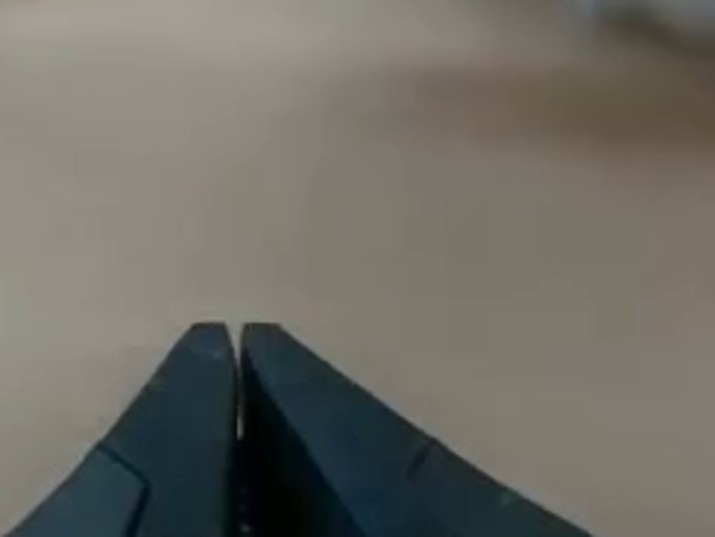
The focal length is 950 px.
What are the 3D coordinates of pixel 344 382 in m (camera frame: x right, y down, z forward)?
(-0.002, 0.011, 0.091)

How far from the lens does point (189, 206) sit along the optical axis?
0.132 metres

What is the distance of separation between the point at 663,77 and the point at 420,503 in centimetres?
9.3

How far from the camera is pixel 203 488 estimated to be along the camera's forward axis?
6.9 centimetres

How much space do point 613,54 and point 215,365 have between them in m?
0.081

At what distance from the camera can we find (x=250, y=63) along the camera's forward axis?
0.138 meters

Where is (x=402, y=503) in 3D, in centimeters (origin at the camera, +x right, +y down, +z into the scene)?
(0.3, 1.6, 6.9)

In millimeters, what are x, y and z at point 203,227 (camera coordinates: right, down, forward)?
(-21, -6, 131)

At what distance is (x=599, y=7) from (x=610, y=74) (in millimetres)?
11

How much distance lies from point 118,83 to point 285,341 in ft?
0.185

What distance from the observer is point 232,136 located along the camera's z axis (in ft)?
0.443

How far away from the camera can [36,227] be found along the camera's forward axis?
0.129m

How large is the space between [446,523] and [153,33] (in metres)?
0.096

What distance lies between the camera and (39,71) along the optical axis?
136 mm

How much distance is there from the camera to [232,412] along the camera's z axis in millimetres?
83

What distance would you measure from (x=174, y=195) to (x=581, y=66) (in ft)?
0.198

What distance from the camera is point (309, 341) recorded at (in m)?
0.128

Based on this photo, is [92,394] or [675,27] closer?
[92,394]

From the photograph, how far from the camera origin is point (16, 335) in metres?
0.125
